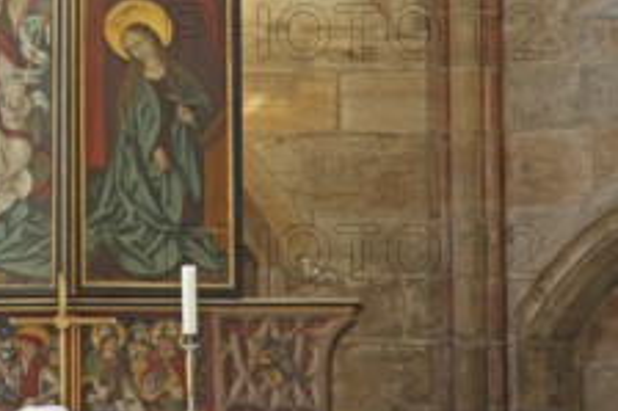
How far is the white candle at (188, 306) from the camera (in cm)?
1609.4
